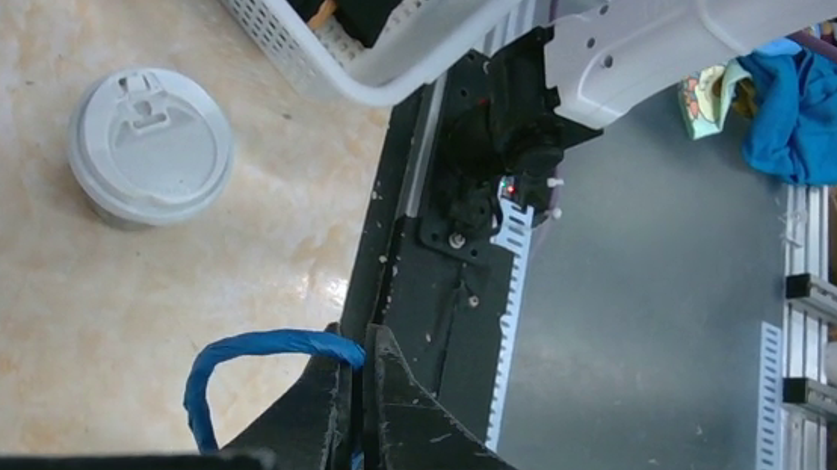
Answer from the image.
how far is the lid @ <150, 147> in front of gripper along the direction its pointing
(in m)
About 0.194 meters.
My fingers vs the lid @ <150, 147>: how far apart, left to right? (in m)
Around 0.115 meters left.
